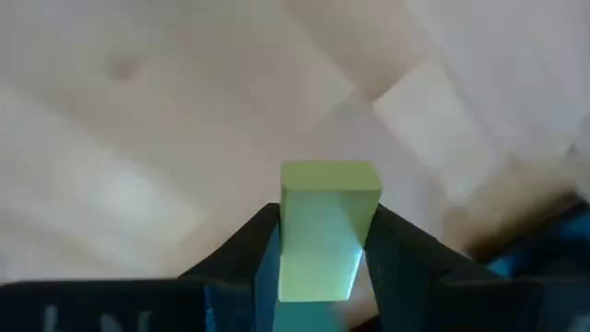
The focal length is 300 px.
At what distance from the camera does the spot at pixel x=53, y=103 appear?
17.9cm.
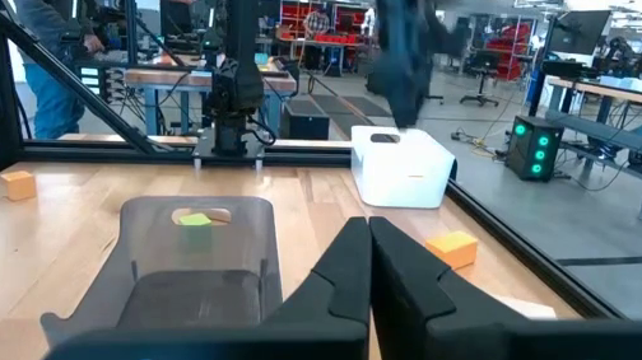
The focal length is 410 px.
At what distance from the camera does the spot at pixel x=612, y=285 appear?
200.2cm.
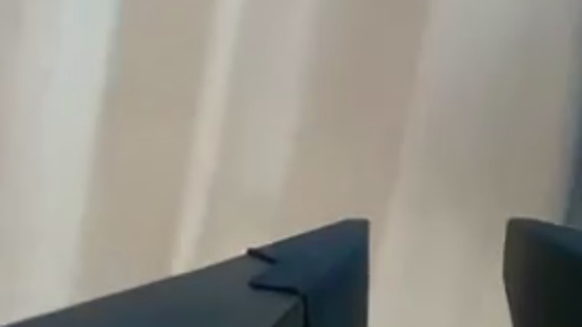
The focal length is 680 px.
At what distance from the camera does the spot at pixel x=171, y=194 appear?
32.1cm.
